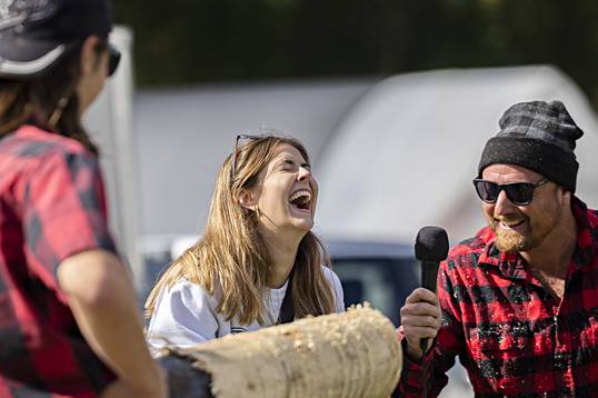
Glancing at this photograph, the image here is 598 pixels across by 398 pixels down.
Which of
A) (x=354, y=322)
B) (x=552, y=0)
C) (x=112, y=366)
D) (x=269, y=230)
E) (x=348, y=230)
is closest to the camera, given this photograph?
(x=112, y=366)

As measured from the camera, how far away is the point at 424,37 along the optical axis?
49.5 m

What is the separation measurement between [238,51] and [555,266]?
41.5 metres

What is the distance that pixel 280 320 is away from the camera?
8.89 meters

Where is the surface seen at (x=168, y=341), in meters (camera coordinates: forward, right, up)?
(8.10, -0.37, -0.41)

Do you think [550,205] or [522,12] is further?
[522,12]

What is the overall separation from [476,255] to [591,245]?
410 millimetres

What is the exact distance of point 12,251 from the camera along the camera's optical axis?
5822 mm

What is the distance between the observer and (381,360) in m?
7.58

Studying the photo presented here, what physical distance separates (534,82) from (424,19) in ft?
63.7

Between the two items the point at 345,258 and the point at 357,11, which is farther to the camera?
the point at 357,11

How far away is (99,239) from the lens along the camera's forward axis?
565 cm

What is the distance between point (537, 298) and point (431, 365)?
43 cm

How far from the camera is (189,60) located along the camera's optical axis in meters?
50.4

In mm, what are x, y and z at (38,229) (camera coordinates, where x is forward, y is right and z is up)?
(5686, -519, -61)

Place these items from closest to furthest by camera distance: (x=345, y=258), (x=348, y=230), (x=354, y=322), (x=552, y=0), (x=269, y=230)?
(x=354, y=322) < (x=269, y=230) < (x=345, y=258) < (x=348, y=230) < (x=552, y=0)

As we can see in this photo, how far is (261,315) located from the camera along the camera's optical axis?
8788 millimetres

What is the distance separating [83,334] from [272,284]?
10.6ft

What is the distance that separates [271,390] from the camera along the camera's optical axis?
23.0 ft

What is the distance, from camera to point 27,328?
5791mm

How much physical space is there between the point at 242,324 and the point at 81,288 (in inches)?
122

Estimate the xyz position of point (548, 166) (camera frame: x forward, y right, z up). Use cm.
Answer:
(876, 76, 10)

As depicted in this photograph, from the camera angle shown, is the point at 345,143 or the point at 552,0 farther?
the point at 552,0
